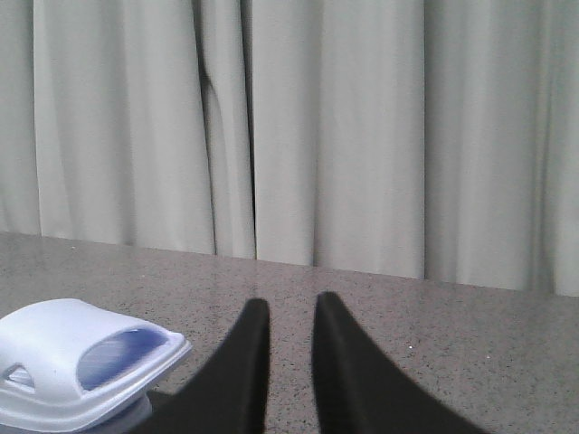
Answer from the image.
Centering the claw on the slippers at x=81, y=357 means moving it 12.6 cm to the left and 10.9 cm down.
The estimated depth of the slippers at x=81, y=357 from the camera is 27.0 cm.
